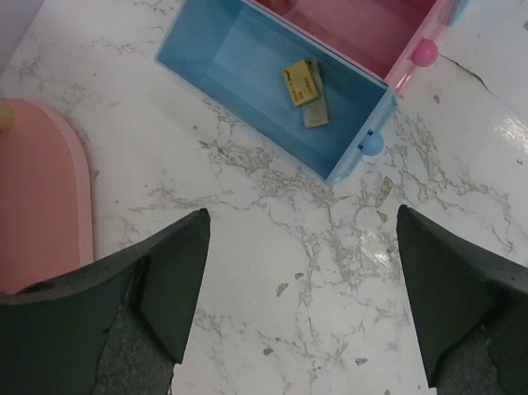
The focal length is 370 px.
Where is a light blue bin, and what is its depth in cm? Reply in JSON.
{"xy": [226, 47], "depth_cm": 33.7}
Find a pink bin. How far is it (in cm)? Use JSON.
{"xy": [374, 5], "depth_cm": 30.0}
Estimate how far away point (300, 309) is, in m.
0.329
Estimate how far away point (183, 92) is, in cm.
35.3
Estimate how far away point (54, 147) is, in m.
0.359
